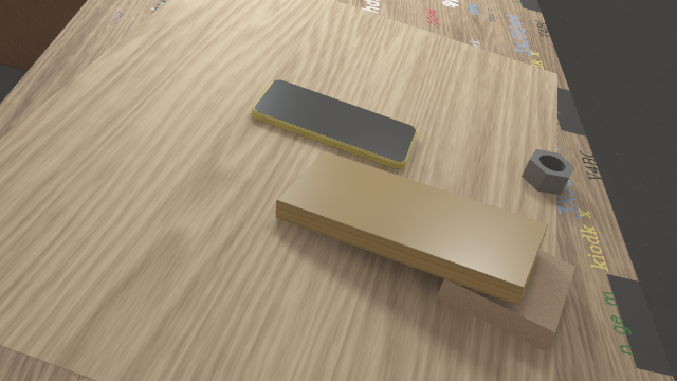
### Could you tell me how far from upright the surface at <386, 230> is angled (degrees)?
82°

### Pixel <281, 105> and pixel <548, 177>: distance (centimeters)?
24.7 cm

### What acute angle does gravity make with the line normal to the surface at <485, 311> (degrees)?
90°

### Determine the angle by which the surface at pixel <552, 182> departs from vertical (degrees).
0°

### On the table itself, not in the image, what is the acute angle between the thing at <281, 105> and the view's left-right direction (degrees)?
15°

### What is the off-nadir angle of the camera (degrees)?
53°

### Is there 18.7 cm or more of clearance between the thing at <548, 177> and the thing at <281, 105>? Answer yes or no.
no

